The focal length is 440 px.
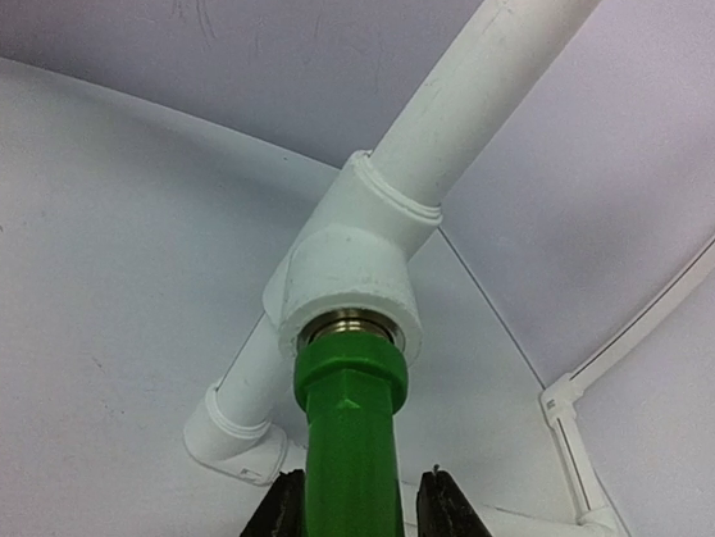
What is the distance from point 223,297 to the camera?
309 millimetres

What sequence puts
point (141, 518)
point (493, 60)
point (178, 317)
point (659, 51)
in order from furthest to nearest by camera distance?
point (659, 51) → point (178, 317) → point (141, 518) → point (493, 60)

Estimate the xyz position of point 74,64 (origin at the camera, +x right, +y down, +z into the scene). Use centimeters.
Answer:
(-32.5, -23.4, 39.9)

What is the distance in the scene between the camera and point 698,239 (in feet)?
1.399

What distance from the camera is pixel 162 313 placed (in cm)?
26.3

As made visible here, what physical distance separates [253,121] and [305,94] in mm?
76

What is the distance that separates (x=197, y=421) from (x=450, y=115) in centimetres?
18.1

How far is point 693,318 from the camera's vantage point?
0.420 m

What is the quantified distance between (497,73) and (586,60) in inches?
25.68

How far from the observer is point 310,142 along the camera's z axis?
0.595 meters

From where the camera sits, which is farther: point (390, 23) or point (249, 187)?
point (390, 23)

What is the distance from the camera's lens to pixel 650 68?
1.645 feet

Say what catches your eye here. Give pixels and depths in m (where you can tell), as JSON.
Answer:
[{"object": "bright-green water faucet", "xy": [347, 412]}, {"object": "white tee fitting", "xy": [346, 272], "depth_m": 0.116}]

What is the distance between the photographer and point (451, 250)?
65.3 centimetres

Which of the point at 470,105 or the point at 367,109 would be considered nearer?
the point at 470,105

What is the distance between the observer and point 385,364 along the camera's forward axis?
0.104 m

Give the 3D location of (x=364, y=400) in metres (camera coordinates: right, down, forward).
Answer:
(0.002, 0.029, 0.096)

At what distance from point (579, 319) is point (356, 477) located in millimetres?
544
